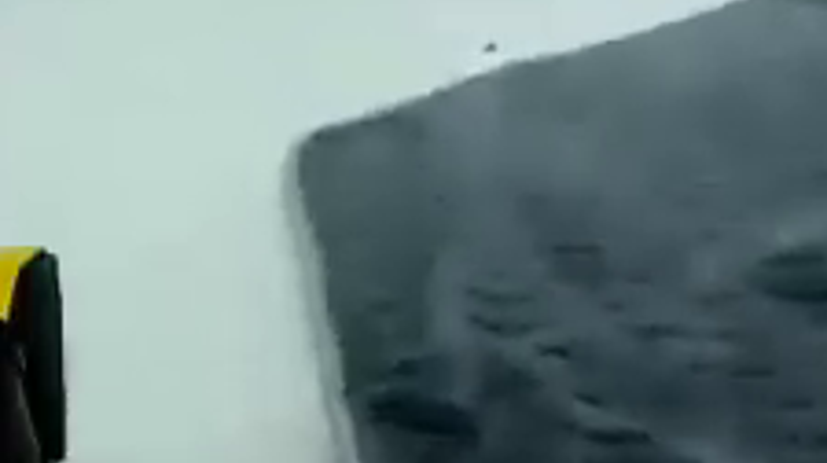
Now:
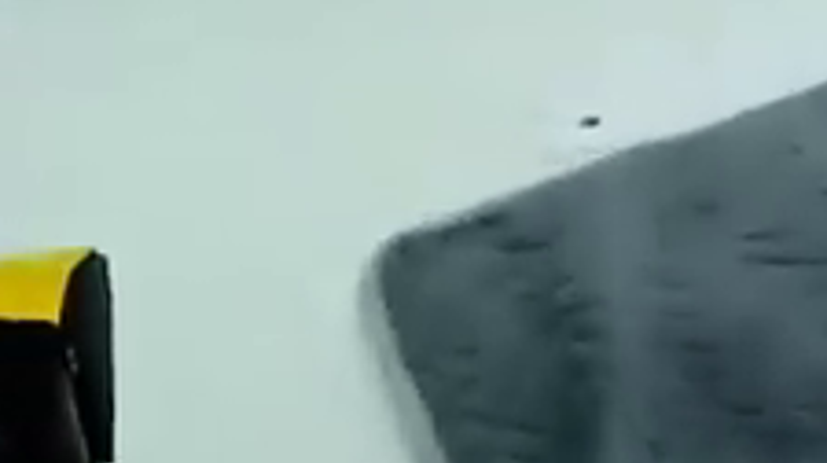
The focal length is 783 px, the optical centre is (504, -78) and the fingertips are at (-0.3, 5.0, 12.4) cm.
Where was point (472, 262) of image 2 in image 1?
[373, 147]
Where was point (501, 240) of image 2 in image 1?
[399, 131]
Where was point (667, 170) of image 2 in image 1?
[545, 80]
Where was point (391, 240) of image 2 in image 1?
[312, 132]
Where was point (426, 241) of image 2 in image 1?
[340, 132]
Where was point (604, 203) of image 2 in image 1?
[487, 104]
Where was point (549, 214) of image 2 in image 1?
[442, 116]
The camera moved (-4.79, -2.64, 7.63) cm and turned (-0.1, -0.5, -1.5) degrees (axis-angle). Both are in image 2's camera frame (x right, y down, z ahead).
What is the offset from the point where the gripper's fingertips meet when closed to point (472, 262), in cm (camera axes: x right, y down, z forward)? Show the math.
Match in image 1: (373, 147)
Lens distortion: too large to triangulate
Estimated depth ≈ 27.7 cm
Right of the camera ≈ -1.2 cm
Down from the camera ≈ 12.9 cm
From the fingertips = (right, down, depth) - fingertips = (-1.2, 12.9, 27.7) - (-0.3, 5.0, 12.4) = (-0.9, 7.9, 15.3) cm
Would the fingertips close on that exact spot? no
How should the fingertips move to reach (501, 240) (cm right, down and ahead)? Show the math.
Match in image 1: (399, 131)
Lens distortion: too large to triangulate
Estimated depth ≈ 28.7 cm
Right of the camera ≈ -0.1 cm
Down from the camera ≈ 12.4 cm
From the fingertips = (right, down, depth) - fingertips = (-0.1, 12.4, 28.7) - (-0.3, 5.0, 12.4) = (0.2, 7.4, 16.3) cm
Would the fingertips close on that exact spot? no
